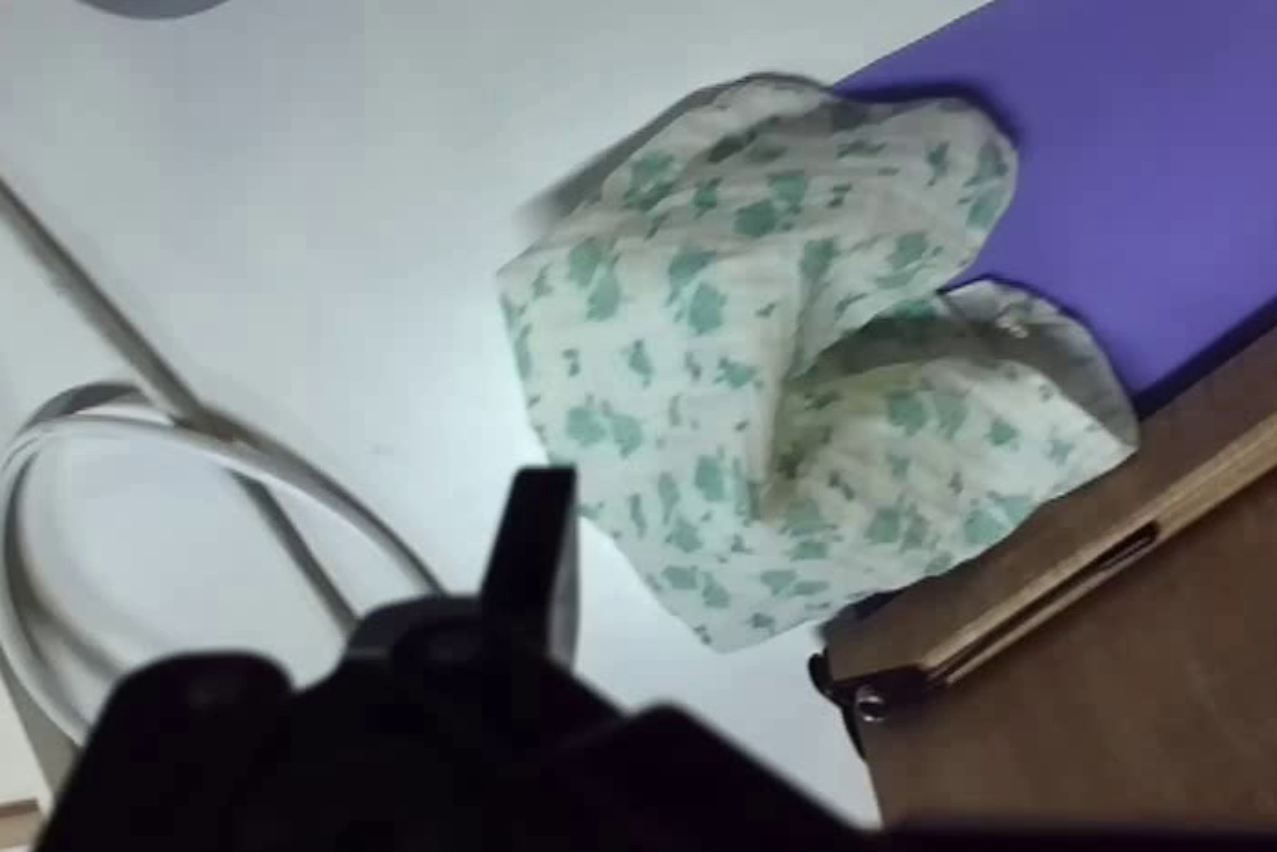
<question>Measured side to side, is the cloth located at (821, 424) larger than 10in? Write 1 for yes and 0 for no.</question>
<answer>0</answer>
